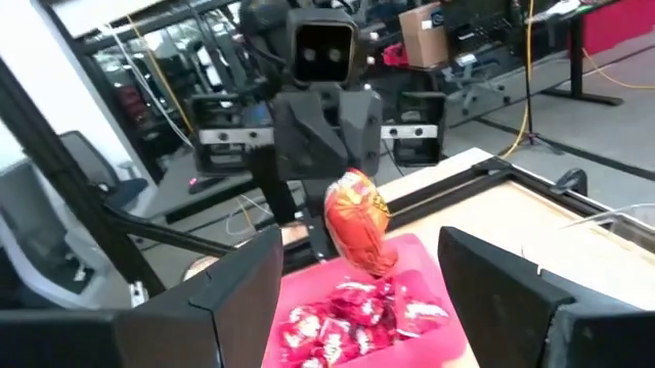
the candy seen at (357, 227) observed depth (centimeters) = 16.4
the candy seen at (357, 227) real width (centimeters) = 3.2
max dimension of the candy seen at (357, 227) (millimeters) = 56
